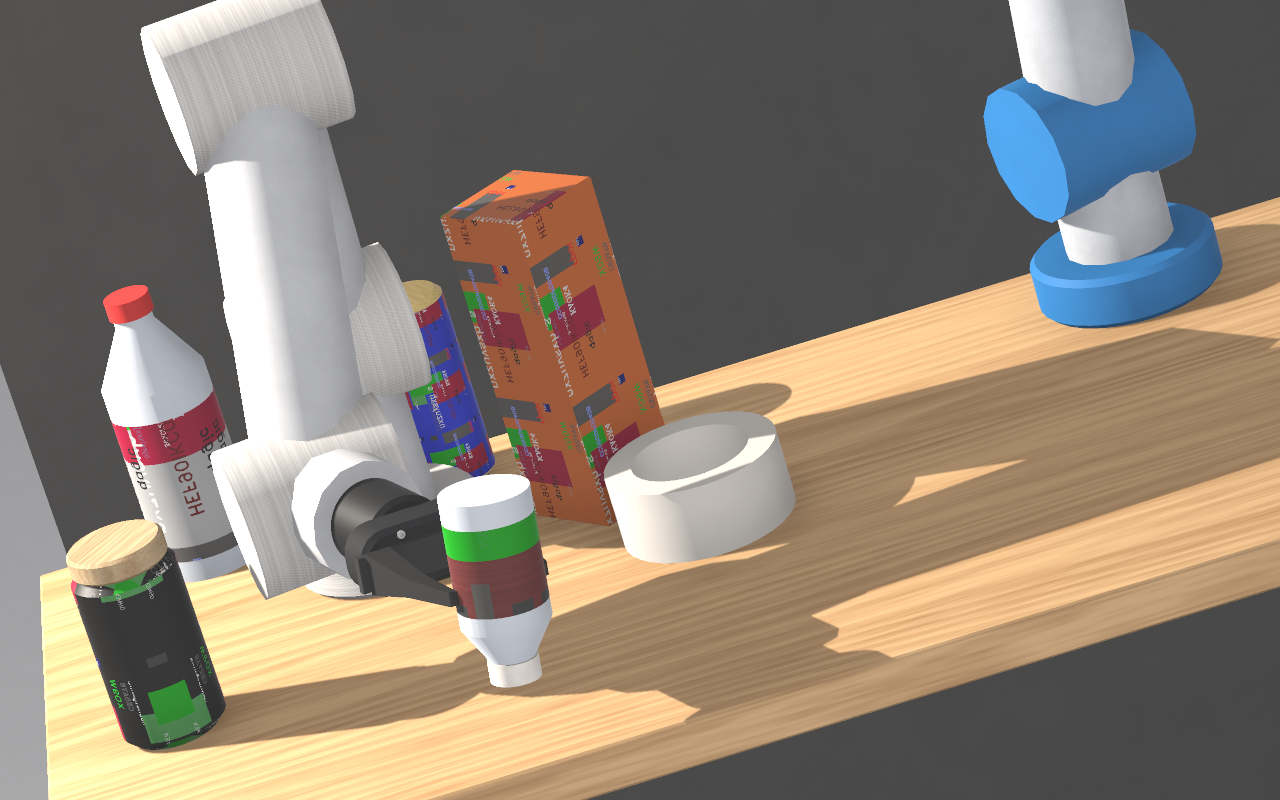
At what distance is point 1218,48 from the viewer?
3904 millimetres

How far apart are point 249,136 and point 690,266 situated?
693 millimetres

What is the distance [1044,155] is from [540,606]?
0.576 m

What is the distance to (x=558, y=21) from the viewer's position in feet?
12.592

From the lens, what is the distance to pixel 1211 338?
344.6 centimetres

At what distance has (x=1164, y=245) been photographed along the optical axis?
11.525 ft

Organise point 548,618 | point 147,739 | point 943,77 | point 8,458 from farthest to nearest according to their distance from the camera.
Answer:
point 8,458, point 943,77, point 147,739, point 548,618

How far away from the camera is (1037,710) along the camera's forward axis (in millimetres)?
4076

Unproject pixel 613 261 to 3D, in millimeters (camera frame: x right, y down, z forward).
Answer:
(-17, -87, 3417)

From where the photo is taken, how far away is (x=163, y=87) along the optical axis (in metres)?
3.315

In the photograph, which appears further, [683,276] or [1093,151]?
[683,276]

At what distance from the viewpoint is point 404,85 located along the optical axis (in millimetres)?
3842

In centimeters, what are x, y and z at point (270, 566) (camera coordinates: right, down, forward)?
(-22.1, 9.9, 324.4)

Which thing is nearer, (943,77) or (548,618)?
(548,618)

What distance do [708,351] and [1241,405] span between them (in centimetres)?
68.2

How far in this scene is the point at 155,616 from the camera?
10.753 feet

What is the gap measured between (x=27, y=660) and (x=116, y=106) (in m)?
1.586
